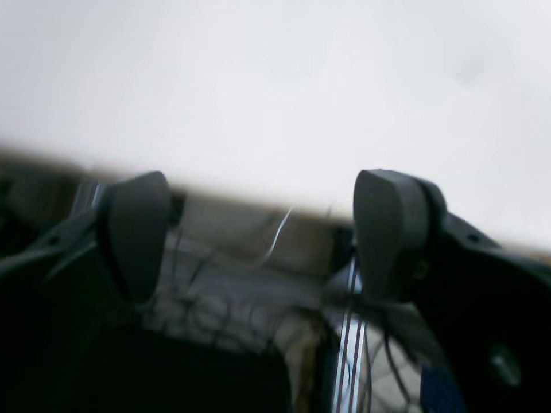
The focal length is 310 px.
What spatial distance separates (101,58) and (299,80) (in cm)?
13.3

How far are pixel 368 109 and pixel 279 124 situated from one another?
0.055 meters

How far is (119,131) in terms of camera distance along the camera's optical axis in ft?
0.652

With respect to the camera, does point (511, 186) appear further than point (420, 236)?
Yes

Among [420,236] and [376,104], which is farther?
[376,104]

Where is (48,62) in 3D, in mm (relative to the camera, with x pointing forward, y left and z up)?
(208, 154, 98)

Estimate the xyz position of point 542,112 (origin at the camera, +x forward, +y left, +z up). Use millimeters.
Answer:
(186, -158, 56)

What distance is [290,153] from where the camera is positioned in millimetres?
191

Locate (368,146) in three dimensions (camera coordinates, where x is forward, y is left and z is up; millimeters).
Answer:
(188, -55, 36)

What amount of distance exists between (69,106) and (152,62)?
62 millimetres

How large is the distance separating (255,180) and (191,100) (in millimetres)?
68

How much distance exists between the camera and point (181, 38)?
0.208 m

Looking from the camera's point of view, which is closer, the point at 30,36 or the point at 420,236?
the point at 420,236

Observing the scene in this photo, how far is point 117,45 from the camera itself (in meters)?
0.208

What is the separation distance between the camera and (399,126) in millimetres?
189

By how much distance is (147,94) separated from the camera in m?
0.202

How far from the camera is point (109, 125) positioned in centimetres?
20.0

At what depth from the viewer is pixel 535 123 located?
0.185 metres

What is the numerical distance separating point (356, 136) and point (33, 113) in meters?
0.211

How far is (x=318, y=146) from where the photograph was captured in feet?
0.627

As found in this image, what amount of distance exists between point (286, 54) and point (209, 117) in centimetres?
6.5
